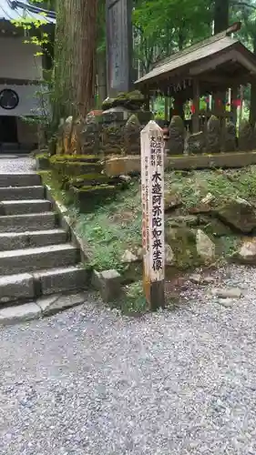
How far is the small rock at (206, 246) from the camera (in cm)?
404.3
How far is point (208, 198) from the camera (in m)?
4.37
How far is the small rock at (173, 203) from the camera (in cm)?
426.2
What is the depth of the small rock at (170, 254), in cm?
379.5
